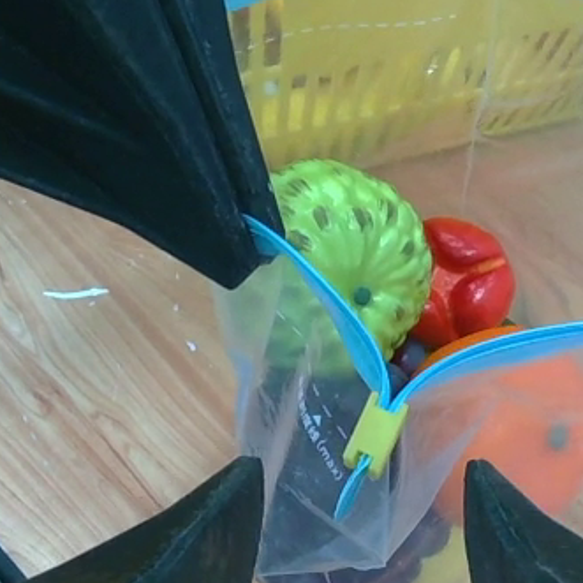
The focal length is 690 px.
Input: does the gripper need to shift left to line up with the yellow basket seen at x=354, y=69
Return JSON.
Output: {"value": true}
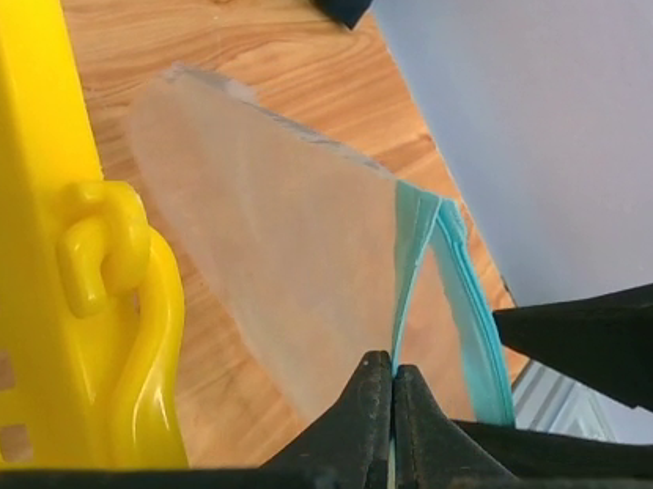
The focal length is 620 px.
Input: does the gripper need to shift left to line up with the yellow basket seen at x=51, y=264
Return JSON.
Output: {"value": true}
